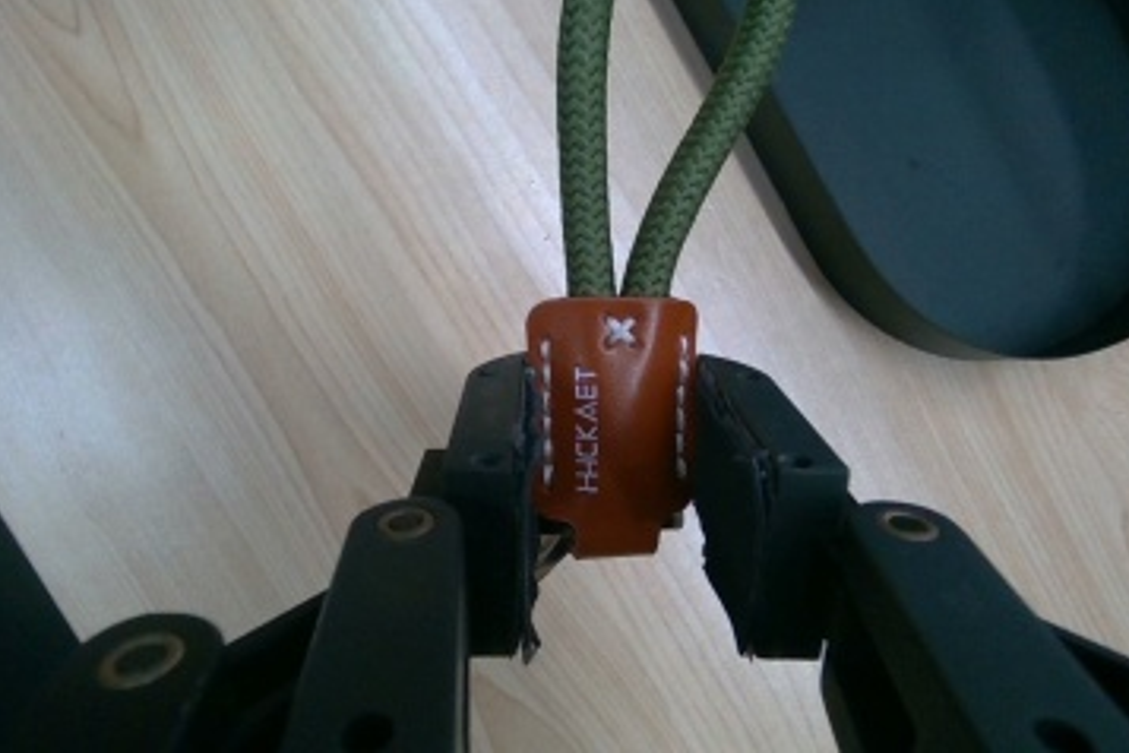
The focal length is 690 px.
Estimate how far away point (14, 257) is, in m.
0.223
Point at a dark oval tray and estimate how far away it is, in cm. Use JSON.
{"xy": [991, 128], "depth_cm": 25.2}
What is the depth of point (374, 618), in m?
0.057
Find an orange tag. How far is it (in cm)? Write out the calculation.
Location: (608, 343)
Endpoints: (611, 298), (611, 555)
Size in the image = 555 - 298 = 257 px
Real size ≈ 3.6 cm
Distance from the camera = focal length * real size / size in the image = 690 * 3.6 / 257 = 9.7 cm
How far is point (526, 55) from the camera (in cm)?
23.9
